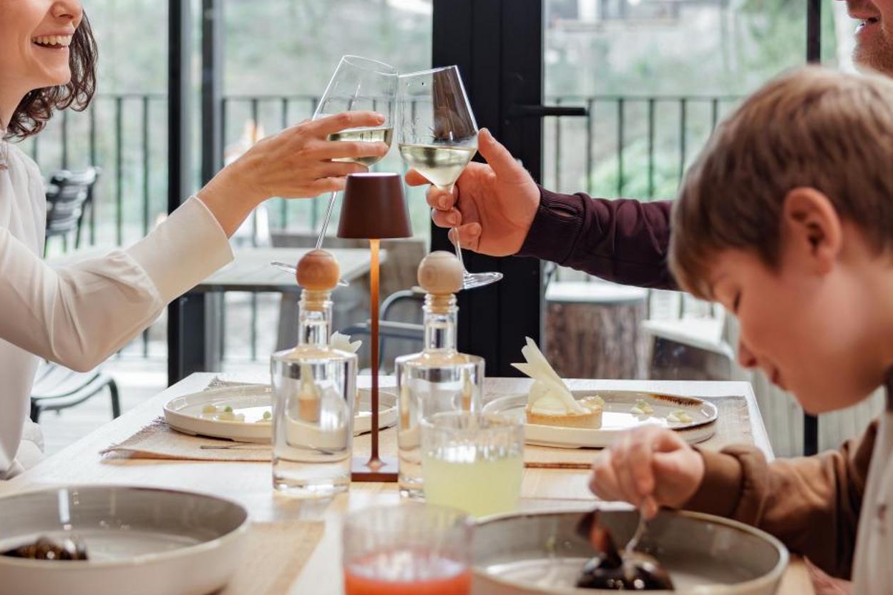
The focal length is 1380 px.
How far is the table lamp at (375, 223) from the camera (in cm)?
148.1
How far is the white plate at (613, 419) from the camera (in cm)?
176.7
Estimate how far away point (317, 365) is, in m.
1.433
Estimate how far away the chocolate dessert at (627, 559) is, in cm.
102.6
